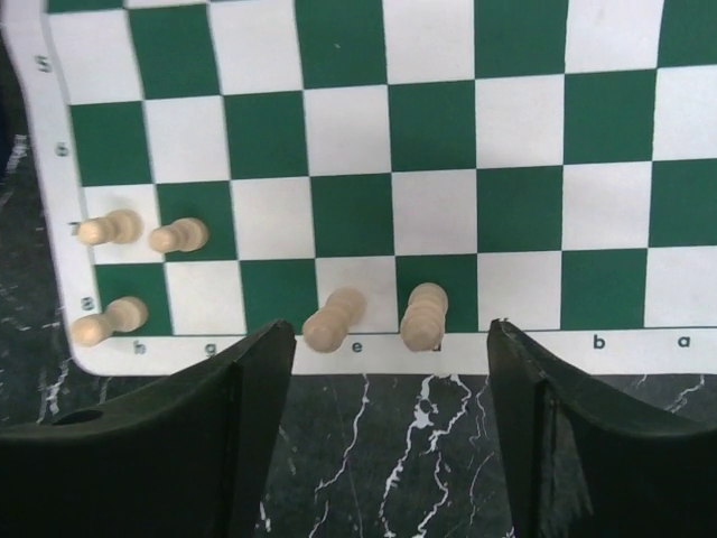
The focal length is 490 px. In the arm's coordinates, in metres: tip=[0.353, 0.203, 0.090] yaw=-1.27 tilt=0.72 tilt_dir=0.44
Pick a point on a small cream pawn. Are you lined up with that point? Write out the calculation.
Small cream pawn: at (327, 325)
Where the gripper would land, going straight down: (409, 290)
Offset right in the picture ≈ -0.027 m
Offset up in the picture ≈ -0.006 m
Picture right, in the arm's axes = (cos(yaw), sin(yaw)) = (cos(-1.27), sin(-1.27)) = (0.296, -0.955)
Picture up, in the arm's axes = (-sin(yaw), cos(yaw)) = (0.955, 0.296)
Move = offset right × picture right + offset up × picture up = -0.027 × (0.296, -0.955) + (-0.006) × (0.955, 0.296) = (-0.014, 0.024) m
New position = tip + move = (0.353, 0.203) + (-0.014, 0.024) = (0.339, 0.227) m
Distance to move = √((-0.014)² + 0.024²) = 0.028 m
Lined up (within 0.02 m)? 0.028 ≥ 0.02, so no
